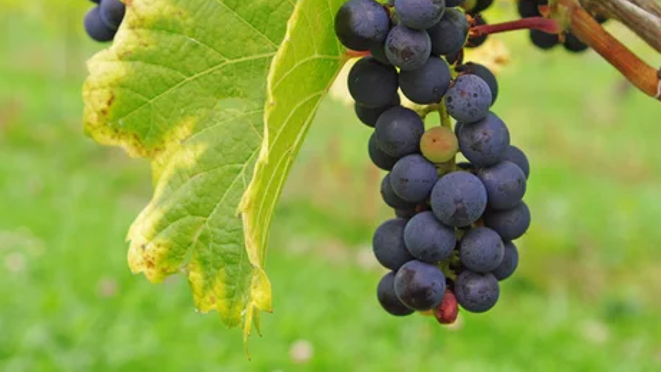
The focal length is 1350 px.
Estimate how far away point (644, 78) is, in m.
0.377
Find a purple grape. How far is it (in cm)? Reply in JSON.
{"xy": [458, 198], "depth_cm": 36.4}
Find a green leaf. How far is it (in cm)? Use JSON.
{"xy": [221, 86], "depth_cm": 38.6}
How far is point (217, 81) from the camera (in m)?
0.385
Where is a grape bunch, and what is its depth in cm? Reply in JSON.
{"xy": [420, 158], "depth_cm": 37.3}
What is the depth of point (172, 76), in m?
0.386
